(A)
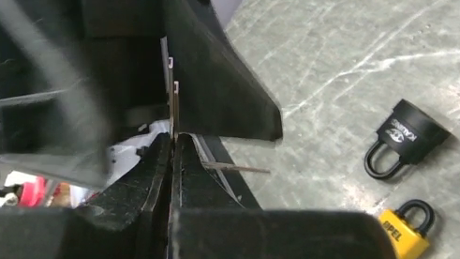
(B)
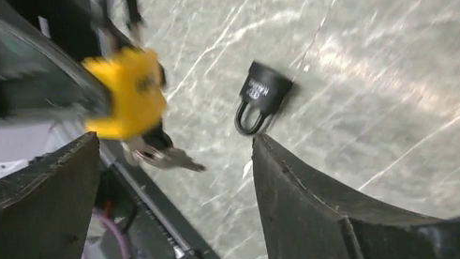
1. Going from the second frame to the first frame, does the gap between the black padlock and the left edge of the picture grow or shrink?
grow
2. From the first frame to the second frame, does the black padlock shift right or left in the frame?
left
